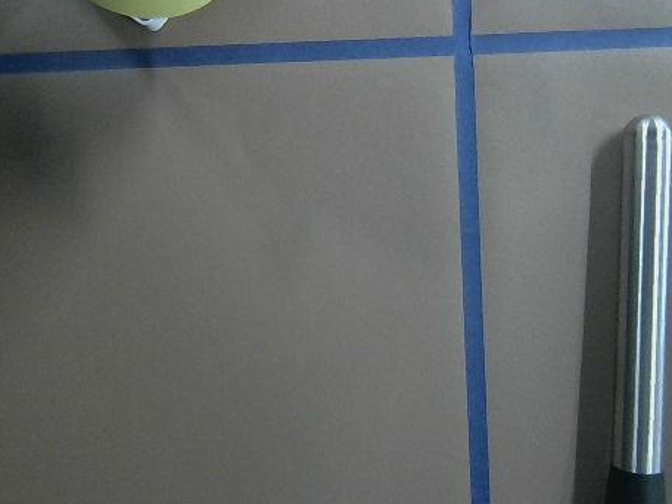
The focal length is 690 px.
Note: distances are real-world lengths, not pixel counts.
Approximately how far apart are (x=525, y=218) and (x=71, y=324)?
0.236 meters

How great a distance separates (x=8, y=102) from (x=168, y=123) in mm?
80

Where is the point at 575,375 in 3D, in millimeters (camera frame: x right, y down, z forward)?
(123, 63, 349)

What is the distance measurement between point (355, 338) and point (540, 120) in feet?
0.475

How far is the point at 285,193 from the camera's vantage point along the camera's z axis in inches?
13.65

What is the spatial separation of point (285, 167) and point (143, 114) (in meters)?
0.075

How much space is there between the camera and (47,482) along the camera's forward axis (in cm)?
36.2

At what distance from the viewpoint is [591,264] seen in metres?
0.344

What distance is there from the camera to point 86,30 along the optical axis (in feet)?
1.126

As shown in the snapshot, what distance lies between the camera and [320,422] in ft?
1.166

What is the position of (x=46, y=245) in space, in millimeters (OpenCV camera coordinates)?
(-145, -4, 352)

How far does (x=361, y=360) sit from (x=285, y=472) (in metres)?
0.070

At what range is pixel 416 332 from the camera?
350 mm

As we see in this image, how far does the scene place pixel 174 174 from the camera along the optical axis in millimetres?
348

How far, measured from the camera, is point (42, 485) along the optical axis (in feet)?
1.188

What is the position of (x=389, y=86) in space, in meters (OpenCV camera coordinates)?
(0.027, -0.083, 0.341)

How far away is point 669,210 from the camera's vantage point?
327mm
